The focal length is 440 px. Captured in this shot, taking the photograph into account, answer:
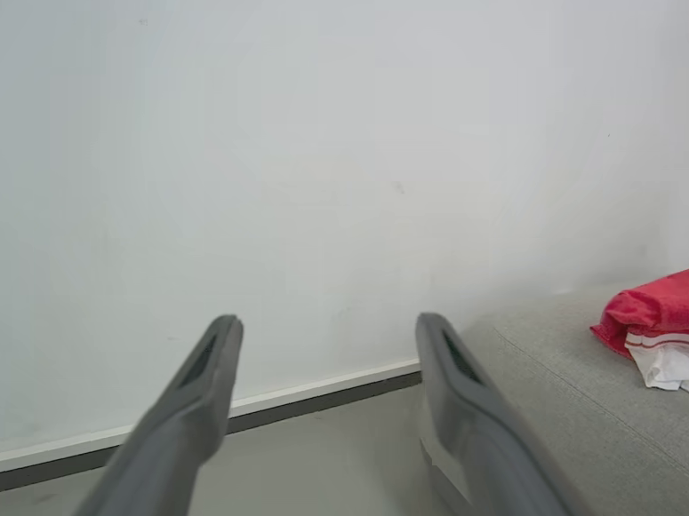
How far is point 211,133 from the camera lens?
48.6 centimetres

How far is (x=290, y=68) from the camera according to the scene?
503 millimetres

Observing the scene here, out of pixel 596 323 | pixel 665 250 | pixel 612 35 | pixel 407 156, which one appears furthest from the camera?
pixel 665 250

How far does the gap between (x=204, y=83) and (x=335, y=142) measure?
0.185 meters

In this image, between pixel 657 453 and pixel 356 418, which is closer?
pixel 657 453

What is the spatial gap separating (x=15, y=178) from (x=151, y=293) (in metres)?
0.195

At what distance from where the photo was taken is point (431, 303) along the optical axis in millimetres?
837

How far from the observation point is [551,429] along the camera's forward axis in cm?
46.7

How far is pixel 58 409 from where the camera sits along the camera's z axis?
52.6 cm

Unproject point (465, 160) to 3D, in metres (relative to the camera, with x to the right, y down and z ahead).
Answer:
(0.193, -0.158, 0.718)

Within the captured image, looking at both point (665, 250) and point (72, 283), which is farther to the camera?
point (665, 250)

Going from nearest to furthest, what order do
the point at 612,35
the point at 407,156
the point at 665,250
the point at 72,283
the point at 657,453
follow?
1. the point at 657,453
2. the point at 72,283
3. the point at 407,156
4. the point at 612,35
5. the point at 665,250

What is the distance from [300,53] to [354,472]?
0.599 meters

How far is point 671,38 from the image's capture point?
0.849m

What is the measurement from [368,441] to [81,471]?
0.435 meters

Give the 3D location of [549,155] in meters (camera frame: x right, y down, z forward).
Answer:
(0.375, -0.188, 0.822)

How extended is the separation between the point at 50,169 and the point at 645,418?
25.02 inches

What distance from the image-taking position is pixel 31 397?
0.500m

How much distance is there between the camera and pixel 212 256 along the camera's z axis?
1.807 feet

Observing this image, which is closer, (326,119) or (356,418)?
(326,119)

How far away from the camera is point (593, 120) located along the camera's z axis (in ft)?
2.754

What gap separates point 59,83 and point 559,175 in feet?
2.721

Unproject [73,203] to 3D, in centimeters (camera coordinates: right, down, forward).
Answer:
(-28.7, -5.7, 43.8)
